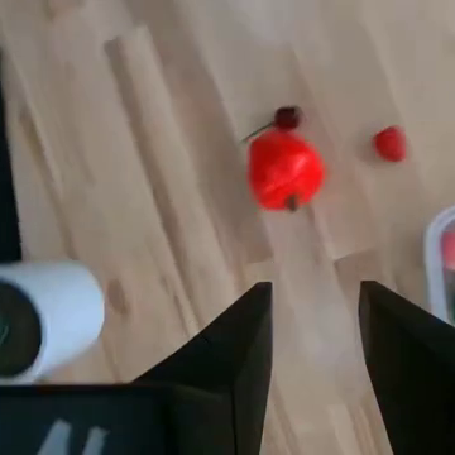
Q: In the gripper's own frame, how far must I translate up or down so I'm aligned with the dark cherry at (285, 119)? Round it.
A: 0.02 m up
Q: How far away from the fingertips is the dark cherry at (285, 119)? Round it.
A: 0.25 m
